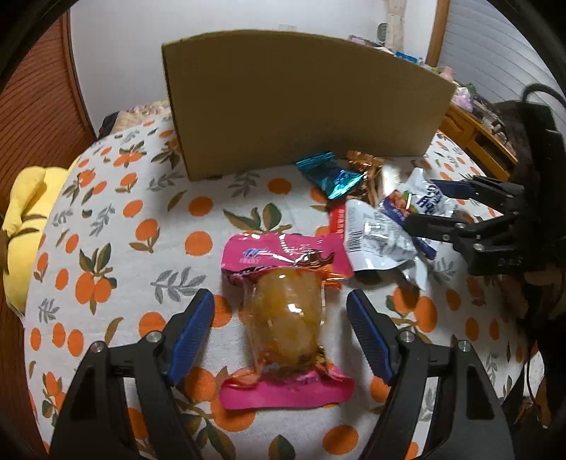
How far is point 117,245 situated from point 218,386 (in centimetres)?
12.7

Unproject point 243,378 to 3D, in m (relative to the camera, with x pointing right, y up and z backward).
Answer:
(-0.017, -0.064, -0.081)

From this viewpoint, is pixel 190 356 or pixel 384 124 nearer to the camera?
pixel 190 356

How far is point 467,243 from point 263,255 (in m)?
0.128

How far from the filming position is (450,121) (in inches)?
35.28

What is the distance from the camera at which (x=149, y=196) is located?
0.543ft

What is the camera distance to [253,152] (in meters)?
0.174

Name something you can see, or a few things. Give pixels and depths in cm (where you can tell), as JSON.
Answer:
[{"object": "orange-yellow snack", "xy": [283, 314], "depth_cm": 8.7}, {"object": "tall cardboard box", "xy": [301, 99], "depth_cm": 14.2}, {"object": "pouch", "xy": [428, 197], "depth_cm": 16.3}, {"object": "orange-print tablecloth", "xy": [123, 212], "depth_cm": 15.3}, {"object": "yellow cushion", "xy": [21, 226]}]

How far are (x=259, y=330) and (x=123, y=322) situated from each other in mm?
93

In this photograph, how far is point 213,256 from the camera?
137mm

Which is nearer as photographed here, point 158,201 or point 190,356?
point 190,356

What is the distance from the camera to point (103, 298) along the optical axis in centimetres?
10.8

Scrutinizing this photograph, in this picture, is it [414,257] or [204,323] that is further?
[414,257]

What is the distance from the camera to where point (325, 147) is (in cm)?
19.3

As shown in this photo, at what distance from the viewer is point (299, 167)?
7.62 inches

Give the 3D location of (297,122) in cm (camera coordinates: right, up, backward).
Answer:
(1.3, 9.1, -16.1)

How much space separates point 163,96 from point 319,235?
2.064 meters

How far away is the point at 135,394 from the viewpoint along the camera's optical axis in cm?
7.8
